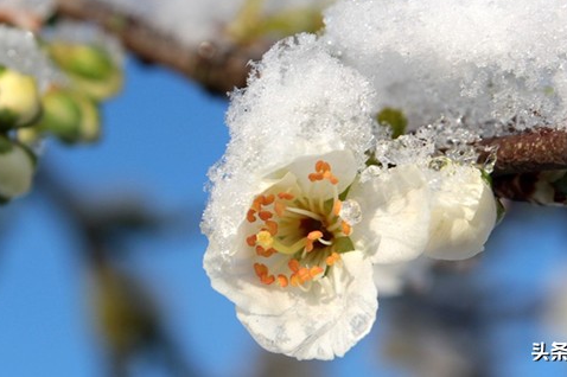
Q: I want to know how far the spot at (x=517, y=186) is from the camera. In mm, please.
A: 130 mm
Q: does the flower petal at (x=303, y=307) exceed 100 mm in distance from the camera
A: Yes
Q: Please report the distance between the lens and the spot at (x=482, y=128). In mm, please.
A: 131 mm
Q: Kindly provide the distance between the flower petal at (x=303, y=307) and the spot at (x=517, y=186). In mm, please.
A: 24 mm
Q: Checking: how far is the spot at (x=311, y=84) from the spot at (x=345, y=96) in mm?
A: 4 mm
